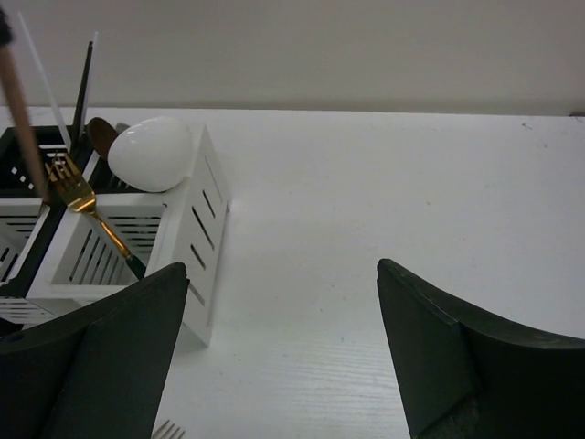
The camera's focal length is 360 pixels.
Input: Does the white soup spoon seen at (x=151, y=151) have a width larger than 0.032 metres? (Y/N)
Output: Y
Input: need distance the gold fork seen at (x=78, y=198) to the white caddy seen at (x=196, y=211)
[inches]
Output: 3.9 inches
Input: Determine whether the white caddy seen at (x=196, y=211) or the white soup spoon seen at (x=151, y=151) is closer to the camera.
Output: the white soup spoon
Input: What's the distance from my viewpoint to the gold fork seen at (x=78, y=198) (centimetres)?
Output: 30.4 centimetres
